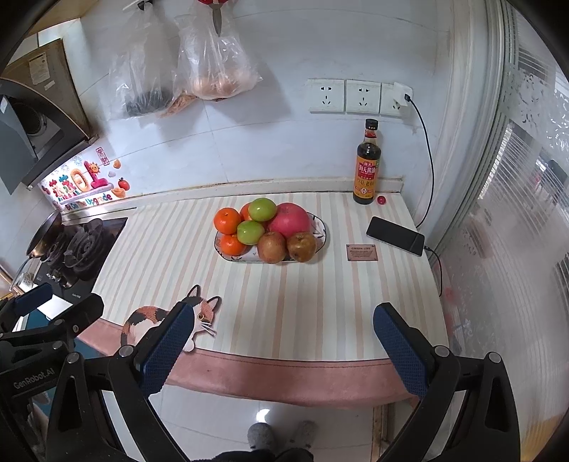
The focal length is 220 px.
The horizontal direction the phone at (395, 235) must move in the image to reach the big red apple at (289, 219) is left.
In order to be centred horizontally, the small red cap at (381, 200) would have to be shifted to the left.
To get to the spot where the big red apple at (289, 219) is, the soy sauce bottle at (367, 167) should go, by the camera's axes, 20.3 cm to the left, 14.2 cm down and 3.0 cm back.
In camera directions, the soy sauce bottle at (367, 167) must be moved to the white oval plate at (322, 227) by 12.0 cm to the left, 15.7 cm down and 2.2 cm forward.
